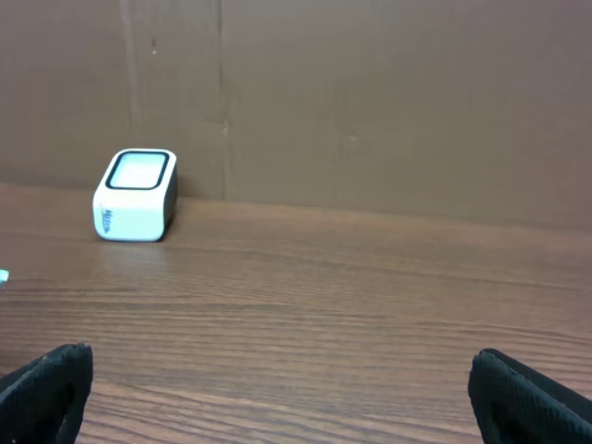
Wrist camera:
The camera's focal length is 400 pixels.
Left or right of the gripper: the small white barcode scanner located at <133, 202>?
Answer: Left.
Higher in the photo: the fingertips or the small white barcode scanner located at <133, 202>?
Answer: The small white barcode scanner located at <133, 202>.
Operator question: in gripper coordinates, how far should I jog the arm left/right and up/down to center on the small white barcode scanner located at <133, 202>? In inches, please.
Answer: 7.2 in left, 4.5 in down.
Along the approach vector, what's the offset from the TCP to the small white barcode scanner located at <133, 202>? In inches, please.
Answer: 15.1 in.
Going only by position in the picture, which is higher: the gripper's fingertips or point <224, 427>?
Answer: The gripper's fingertips.
